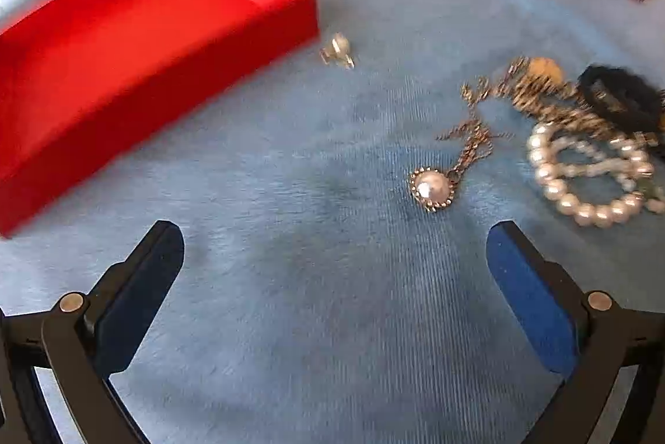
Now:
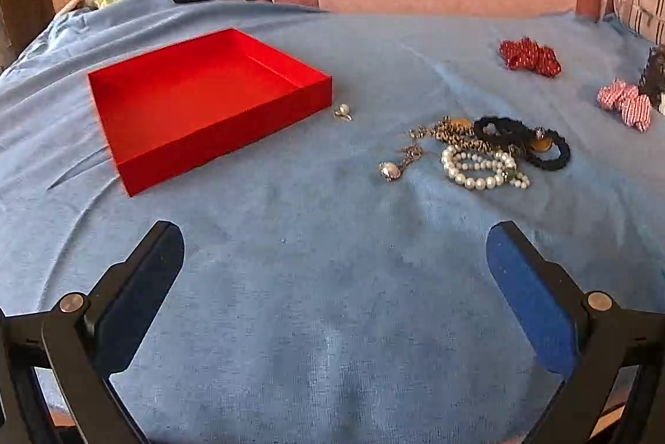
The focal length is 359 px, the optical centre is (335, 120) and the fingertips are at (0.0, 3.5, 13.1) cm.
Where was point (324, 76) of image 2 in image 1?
out of view
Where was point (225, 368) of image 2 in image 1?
out of view
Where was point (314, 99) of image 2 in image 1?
[288, 26]
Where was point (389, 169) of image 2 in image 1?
[430, 185]
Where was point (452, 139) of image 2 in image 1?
[542, 108]
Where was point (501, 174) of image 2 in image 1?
[635, 190]
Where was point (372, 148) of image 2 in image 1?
[394, 129]
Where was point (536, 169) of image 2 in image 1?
out of view
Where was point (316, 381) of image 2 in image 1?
out of view
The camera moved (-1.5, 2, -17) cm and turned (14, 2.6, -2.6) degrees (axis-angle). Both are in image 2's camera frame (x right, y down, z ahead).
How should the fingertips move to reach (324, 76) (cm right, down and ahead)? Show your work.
Match in image 1: out of view, so can't triangulate
Estimated depth ≈ 38.5 cm
Right of the camera = (x − centre x) × depth ÷ focal length = (324 − 335) × 38.5 ÷ 359 = -1.2 cm
Down from the camera = (y − centre y) × depth ÷ focal length = (76 − 120) × 38.5 ÷ 359 = -4.7 cm
From the fingertips = (right, down, depth) − fingertips = (-1.2, -4.7, 38.5) − (0.0, 3.5, 13.1) = (-1.2, -8.2, 25.4) cm
Between the fingers? no
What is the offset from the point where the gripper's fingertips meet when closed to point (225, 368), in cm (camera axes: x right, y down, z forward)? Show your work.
Match in image 1: out of view, so can't triangulate
Estimated depth ≈ 15.9 cm
Right of the camera ≈ -6.2 cm
Down from the camera ≈ 13.9 cm
From the fingertips = (right, down, depth) − fingertips = (-6.2, 13.9, 15.9) − (0.0, 3.5, 13.1) = (-6.2, 10.4, 2.8) cm
Between the fingers? no
